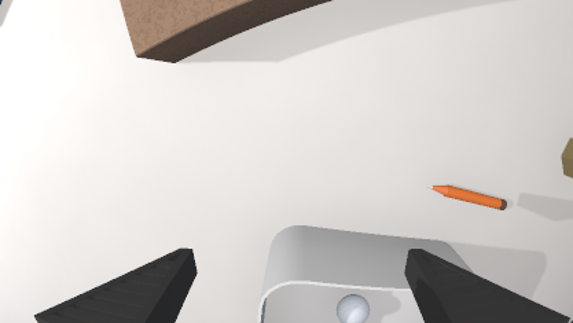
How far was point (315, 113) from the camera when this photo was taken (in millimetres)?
213

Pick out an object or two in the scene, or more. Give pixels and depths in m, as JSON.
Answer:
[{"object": "pen", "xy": [470, 197], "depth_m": 0.210}, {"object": "bin", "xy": [311, 309], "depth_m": 0.250}, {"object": "ball", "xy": [353, 309], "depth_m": 0.219}]

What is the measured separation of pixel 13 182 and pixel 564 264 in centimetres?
65.3

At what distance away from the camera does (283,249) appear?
20.1 centimetres

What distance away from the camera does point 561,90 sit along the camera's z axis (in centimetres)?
19.1

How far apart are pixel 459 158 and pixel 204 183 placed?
205 mm

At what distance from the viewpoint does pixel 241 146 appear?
221mm

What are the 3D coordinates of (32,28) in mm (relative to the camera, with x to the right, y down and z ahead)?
(-257, -134, 205)

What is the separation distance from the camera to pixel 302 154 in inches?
8.67

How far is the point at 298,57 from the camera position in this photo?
0.20m

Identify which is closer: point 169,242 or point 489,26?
point 489,26

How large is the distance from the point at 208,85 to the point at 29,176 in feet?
0.76

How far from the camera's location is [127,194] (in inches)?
9.31

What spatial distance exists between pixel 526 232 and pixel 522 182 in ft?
0.19

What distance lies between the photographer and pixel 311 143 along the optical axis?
0.22 m

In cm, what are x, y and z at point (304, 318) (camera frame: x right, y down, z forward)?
(1.5, 14.5, 25.3)
